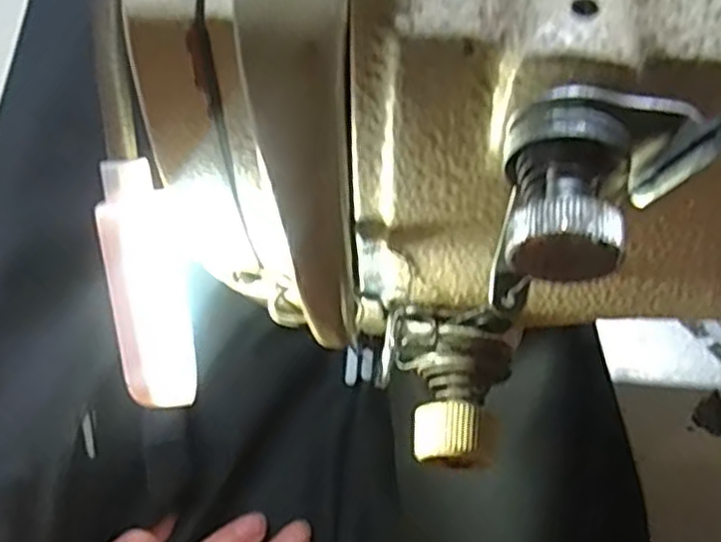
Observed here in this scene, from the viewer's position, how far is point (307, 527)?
286 mm

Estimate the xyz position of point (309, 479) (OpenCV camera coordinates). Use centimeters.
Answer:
(-2.1, 8.5, 29.6)

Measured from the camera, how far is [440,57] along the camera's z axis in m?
0.101

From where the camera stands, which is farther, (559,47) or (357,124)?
(357,124)

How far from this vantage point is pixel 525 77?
0.095 metres

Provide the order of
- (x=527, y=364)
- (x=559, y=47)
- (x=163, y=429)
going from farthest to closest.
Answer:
1. (x=163, y=429)
2. (x=527, y=364)
3. (x=559, y=47)

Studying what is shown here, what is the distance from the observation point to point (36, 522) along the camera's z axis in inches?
9.91

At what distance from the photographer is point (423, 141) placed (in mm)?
112

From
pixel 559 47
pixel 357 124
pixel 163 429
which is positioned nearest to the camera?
pixel 559 47

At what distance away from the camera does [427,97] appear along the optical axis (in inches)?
4.17

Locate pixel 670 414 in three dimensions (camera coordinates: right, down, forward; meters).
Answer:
(0.131, 0.061, 0.308)

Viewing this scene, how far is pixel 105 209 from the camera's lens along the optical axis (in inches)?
5.73

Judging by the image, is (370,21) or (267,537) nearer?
(370,21)

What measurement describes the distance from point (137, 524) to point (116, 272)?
161 millimetres

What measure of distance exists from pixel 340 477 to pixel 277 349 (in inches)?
2.31

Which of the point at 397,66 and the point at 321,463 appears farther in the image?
the point at 321,463

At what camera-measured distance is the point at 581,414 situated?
267mm

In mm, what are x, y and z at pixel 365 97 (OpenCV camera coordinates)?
(1, -26, 109)

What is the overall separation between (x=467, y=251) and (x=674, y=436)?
0.217 metres

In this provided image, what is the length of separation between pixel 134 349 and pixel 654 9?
11.3 centimetres

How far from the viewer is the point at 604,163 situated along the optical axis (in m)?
0.095
